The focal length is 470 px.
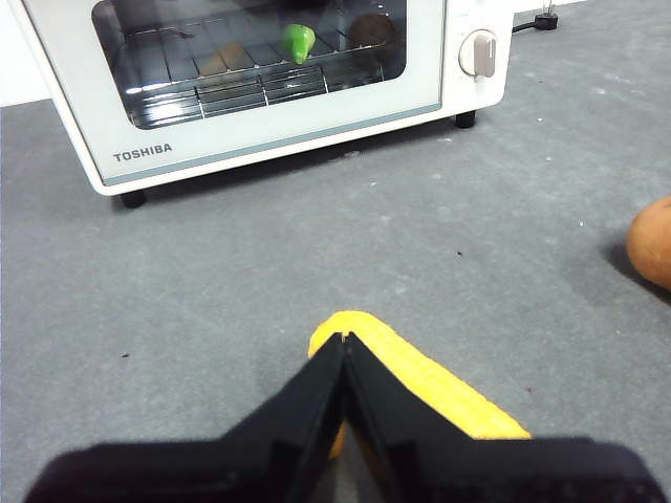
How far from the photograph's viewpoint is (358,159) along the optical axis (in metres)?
0.442

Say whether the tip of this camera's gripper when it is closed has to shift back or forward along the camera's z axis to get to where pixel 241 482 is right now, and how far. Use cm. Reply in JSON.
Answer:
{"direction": "back", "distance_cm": 7.1}

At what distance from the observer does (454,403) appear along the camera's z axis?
18.3 cm

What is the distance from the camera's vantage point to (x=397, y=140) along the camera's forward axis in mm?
467

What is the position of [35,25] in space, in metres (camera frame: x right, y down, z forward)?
(-0.189, -0.139, 0.291)

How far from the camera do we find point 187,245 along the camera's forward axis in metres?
0.358

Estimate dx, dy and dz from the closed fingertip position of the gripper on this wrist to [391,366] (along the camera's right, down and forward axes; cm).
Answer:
(1.9, 1.9, 7.9)

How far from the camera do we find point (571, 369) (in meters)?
0.247

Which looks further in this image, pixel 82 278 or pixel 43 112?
pixel 43 112

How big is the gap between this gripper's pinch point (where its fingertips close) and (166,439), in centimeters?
15.4

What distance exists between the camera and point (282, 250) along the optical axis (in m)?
0.343

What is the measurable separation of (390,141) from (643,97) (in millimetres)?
276

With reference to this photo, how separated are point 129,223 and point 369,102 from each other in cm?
22.3

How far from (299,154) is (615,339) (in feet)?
1.019

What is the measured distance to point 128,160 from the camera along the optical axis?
363 millimetres

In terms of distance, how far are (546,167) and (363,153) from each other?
0.162 meters

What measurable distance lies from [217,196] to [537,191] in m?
0.264

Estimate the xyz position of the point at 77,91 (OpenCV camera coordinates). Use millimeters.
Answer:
(-179, -108, 321)

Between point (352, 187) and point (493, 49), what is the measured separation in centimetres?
16.2

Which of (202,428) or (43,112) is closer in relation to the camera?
(202,428)

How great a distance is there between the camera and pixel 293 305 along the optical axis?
299 millimetres

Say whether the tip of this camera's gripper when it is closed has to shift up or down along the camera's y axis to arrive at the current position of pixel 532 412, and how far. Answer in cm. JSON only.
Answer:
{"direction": "down", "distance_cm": 4.8}

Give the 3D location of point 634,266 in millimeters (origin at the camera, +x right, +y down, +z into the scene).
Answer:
(176, 9, 289)

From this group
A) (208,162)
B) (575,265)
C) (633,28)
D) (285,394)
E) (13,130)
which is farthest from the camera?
(633,28)

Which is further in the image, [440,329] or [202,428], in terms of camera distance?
[440,329]

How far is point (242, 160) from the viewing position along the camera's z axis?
0.395 meters

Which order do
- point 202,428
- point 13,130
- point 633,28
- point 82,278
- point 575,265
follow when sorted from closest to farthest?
point 202,428 → point 575,265 → point 82,278 → point 13,130 → point 633,28
